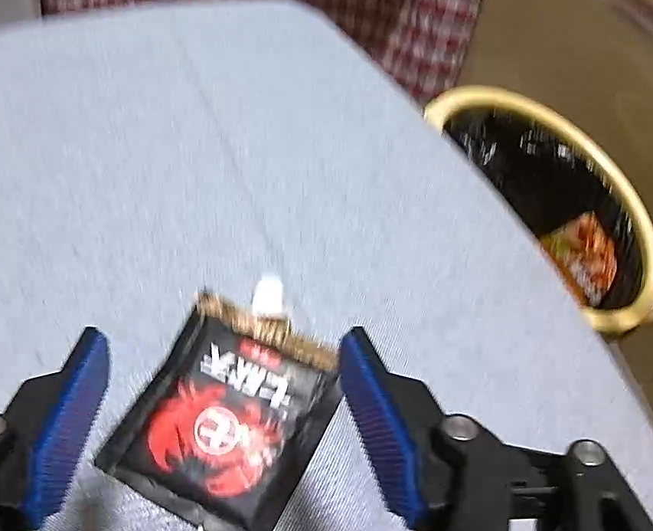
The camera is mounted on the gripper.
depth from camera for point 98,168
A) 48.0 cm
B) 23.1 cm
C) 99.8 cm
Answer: B)
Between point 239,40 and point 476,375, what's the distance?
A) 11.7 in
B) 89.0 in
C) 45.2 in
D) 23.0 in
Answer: A)
